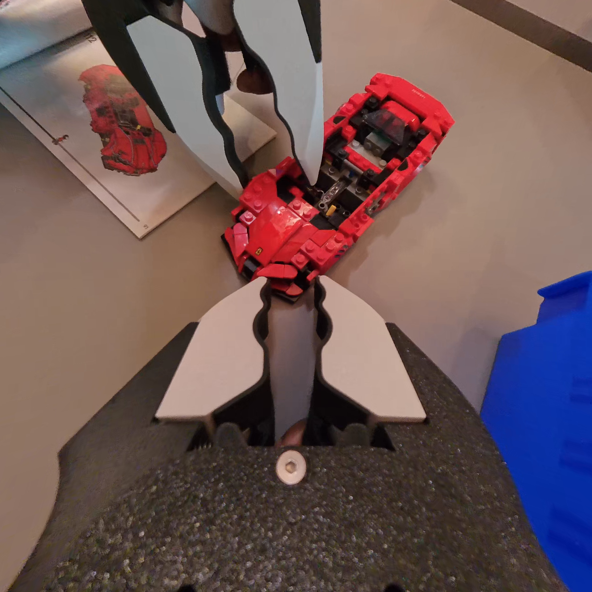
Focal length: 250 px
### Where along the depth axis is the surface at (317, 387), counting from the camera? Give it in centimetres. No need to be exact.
Approx. 7 centimetres

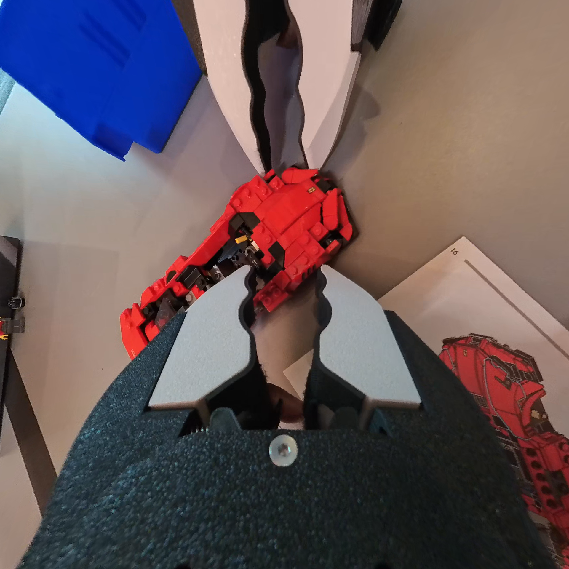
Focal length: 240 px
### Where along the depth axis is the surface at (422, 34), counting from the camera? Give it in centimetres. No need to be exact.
Approx. 13 centimetres

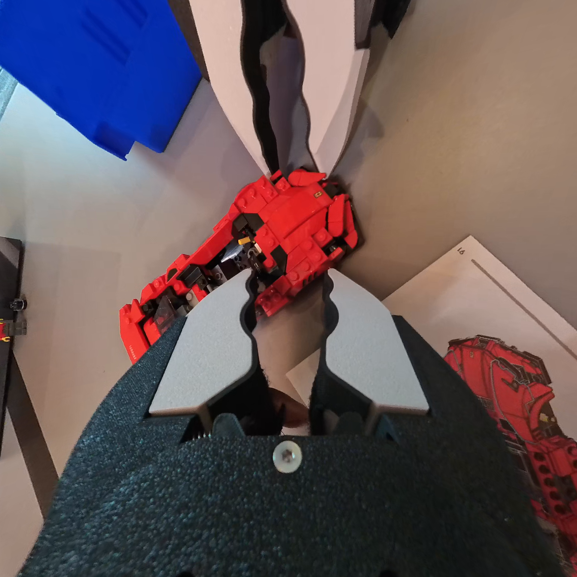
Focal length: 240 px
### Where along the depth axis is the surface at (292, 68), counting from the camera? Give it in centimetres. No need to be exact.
Approx. 16 centimetres

